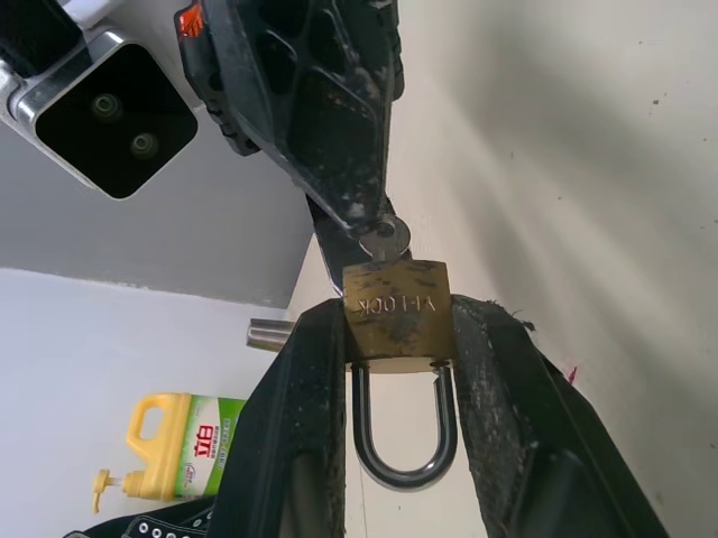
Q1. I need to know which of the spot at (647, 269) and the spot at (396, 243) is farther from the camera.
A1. spot at (647, 269)

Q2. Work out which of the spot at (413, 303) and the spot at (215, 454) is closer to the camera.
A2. spot at (413, 303)

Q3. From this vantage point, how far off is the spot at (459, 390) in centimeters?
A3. 9.0

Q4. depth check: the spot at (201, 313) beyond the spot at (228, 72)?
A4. yes

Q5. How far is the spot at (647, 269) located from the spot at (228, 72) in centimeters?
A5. 12.8

